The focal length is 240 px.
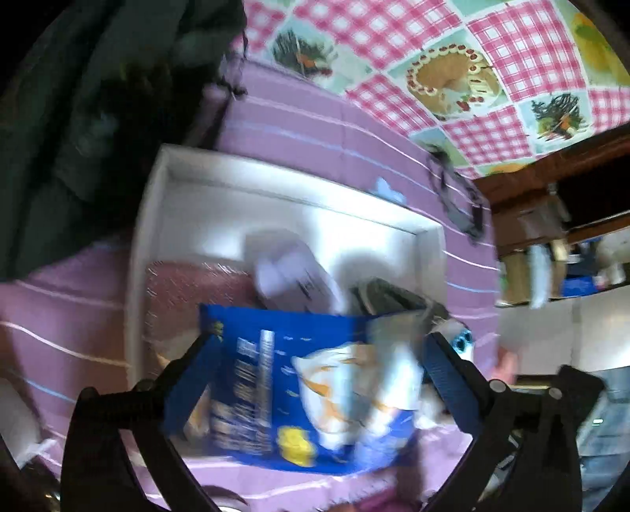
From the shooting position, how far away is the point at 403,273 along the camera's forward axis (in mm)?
251

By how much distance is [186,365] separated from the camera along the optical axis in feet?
0.25

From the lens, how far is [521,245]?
631 millimetres

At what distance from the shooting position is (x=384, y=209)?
0.21 m

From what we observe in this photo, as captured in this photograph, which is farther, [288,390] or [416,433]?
[416,433]

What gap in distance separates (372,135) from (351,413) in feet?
0.99

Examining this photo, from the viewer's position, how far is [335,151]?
0.24 m

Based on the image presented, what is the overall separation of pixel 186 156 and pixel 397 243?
0.709 feet

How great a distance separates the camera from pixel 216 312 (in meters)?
0.12

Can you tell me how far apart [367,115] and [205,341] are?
32.2 cm

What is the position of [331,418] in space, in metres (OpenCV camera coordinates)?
(0.006, 0.088, 0.118)

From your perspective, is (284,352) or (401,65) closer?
(284,352)

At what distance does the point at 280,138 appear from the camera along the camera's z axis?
211 mm

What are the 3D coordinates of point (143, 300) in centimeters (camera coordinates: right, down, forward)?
(-10.4, 2.1, 11.4)

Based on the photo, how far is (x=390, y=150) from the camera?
0.29m

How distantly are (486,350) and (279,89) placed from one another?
496 millimetres

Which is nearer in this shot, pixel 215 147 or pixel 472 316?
pixel 215 147

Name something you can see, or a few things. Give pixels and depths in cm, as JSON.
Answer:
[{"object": "white packet", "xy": [291, 272], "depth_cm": 15.7}, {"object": "maroon cloth", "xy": [189, 288], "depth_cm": 13.4}, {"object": "blue snack pack", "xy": [299, 386], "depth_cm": 11.9}, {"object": "dark checked cloth", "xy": [390, 295], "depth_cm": 19.3}, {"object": "white box", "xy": [276, 177], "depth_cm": 16.1}]
